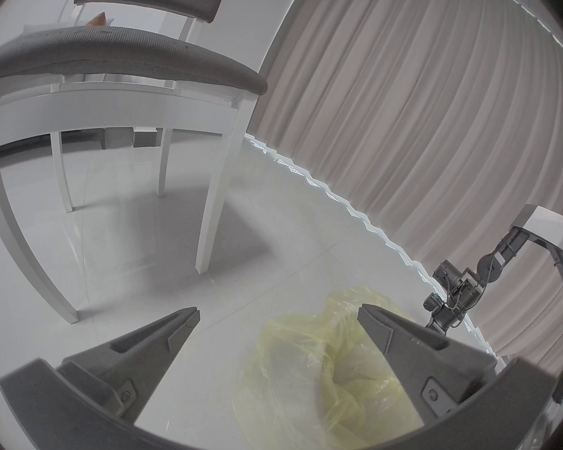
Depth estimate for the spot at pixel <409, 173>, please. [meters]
0.997 meters
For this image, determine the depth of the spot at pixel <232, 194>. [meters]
0.793 meters
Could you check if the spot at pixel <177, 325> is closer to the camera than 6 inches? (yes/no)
yes
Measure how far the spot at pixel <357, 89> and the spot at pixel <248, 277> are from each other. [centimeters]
152.4 centimeters
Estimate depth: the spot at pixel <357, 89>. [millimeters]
1089 millimeters
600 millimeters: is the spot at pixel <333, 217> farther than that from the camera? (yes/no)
yes
